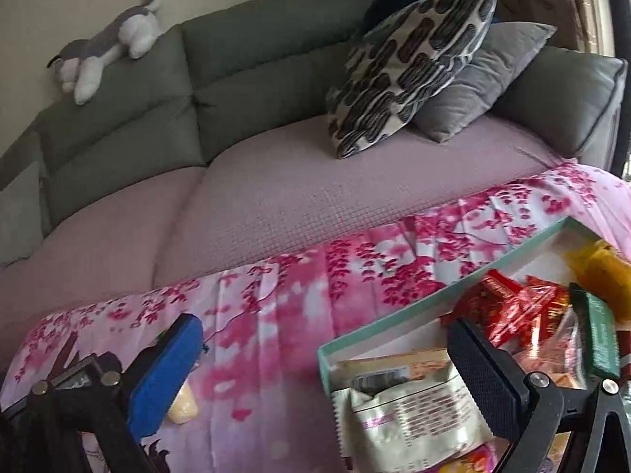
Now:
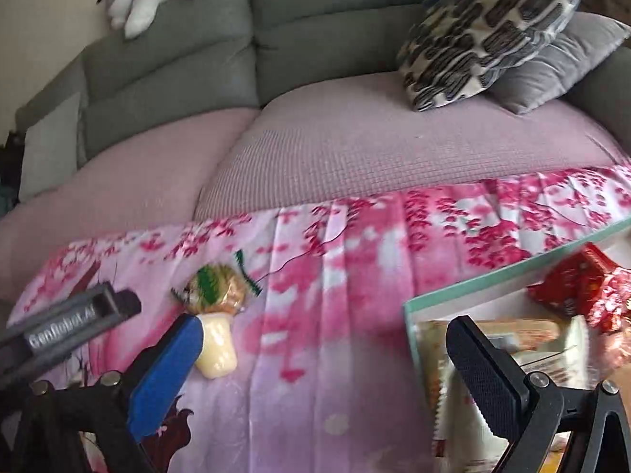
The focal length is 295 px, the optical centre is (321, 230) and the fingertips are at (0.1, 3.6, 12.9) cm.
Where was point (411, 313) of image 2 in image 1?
[325, 356]
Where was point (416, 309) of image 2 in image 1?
[330, 352]
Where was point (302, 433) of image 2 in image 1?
[253, 460]
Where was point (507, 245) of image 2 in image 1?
[422, 280]
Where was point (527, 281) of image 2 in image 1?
[438, 312]
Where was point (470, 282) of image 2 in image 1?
[375, 325]
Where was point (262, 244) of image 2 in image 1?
[209, 306]
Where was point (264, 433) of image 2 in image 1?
[225, 462]
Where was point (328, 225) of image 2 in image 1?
[262, 284]
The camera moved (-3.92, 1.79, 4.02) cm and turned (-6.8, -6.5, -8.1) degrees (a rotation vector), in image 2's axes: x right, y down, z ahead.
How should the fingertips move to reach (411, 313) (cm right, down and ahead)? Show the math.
In image 1: (325, 356)
Lens distortion: too large to triangulate
Estimated depth ~ 16.7 cm
Right of the camera ~ 5.4 cm
Down from the camera ~ 5.0 cm
Offset = (right, down, depth) - fingertips = (5.4, 5.0, 16.7) - (0.1, 3.6, 12.9) = (5.3, 1.4, 3.8) cm
Is that point where the fingertips would close? no
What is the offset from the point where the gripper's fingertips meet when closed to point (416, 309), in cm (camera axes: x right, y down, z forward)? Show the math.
In image 1: (330, 352)
Lens distortion: too large to triangulate
Estimated depth ~ 16.7 cm
Right of the camera ~ 5.7 cm
Down from the camera ~ 4.8 cm
Offset = (right, down, depth) - fingertips = (5.7, 4.8, 16.7) - (0.1, 3.6, 12.9) = (5.6, 1.2, 3.8) cm
Is that point where the fingertips would close? no
